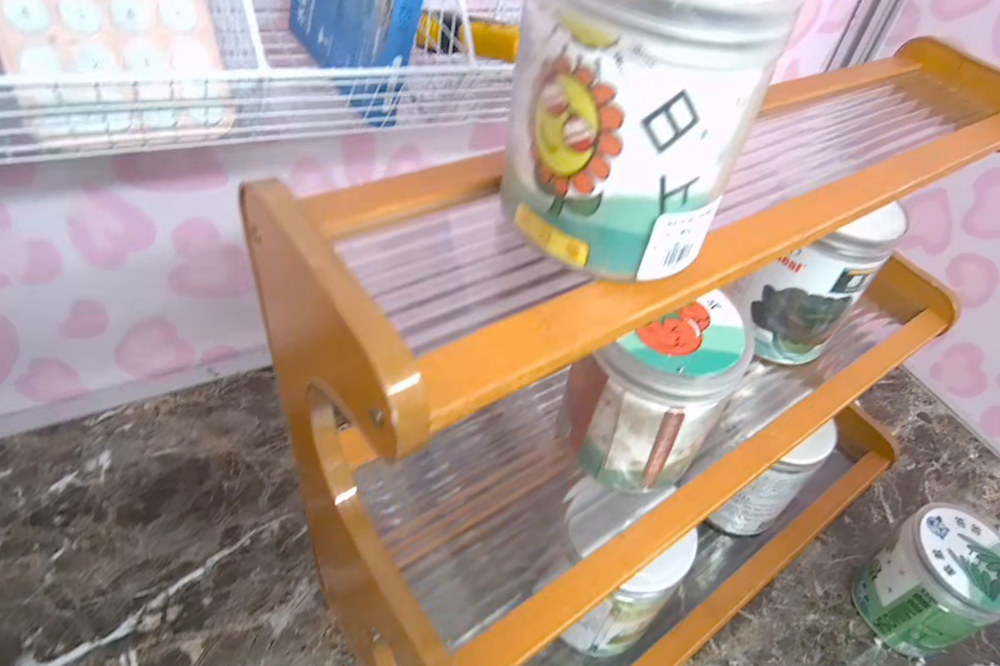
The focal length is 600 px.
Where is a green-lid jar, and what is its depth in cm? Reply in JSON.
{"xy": [944, 581], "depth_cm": 42.1}
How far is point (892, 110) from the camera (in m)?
0.375
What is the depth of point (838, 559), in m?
0.521
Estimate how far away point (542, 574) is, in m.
0.292
